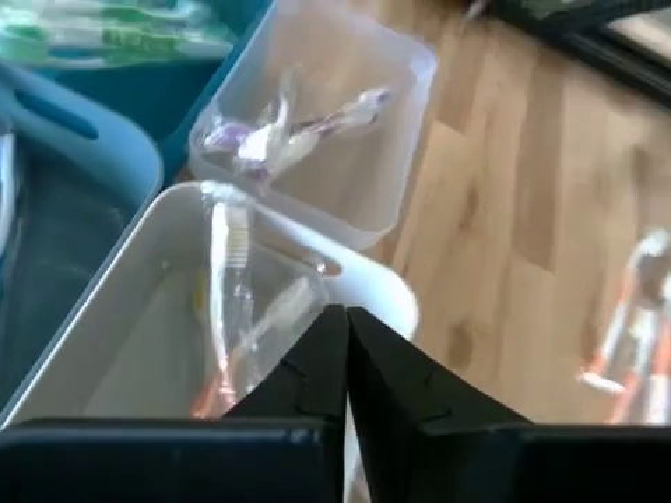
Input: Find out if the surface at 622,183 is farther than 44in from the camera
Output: No.
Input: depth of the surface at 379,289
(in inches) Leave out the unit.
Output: 9.4
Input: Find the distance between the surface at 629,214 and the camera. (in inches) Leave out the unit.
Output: 17.7
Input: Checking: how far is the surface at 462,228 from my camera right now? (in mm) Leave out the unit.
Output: 369
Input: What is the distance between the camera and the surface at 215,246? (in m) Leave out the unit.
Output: 0.215
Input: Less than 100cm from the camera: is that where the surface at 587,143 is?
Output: Yes.
